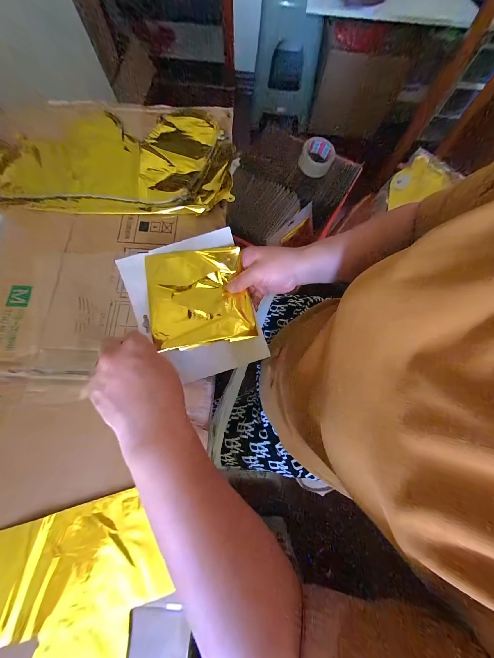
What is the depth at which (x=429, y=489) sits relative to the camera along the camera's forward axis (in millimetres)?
123

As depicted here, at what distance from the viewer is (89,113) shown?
0.439 metres

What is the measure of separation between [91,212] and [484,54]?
1.898 metres

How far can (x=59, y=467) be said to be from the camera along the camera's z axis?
268 mm

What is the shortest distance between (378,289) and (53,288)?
1.390 feet

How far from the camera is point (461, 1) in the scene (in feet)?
3.480

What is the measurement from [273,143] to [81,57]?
1.534 ft

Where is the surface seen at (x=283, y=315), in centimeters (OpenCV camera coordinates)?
(8.5, -3.5, 50.7)

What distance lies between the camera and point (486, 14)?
0.818m

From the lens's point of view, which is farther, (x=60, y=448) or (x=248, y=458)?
(x=248, y=458)

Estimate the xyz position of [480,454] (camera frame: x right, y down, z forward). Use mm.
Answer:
(120, 64, 113)

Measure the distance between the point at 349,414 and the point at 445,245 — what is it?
0.147m

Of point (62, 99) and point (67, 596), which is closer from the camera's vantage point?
point (67, 596)

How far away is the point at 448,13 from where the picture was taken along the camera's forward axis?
3.543ft

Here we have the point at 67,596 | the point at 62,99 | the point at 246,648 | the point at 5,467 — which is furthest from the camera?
the point at 62,99

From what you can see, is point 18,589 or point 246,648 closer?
point 246,648

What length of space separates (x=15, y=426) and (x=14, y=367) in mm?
77

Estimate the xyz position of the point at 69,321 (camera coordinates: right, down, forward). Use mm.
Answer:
(-259, -13, 314)

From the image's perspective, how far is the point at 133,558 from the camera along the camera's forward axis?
10.25 inches

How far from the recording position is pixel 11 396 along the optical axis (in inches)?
11.40

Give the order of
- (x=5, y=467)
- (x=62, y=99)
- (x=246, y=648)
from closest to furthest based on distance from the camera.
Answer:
(x=246, y=648)
(x=5, y=467)
(x=62, y=99)

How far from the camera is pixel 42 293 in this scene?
318 millimetres

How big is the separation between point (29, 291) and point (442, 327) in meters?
0.494
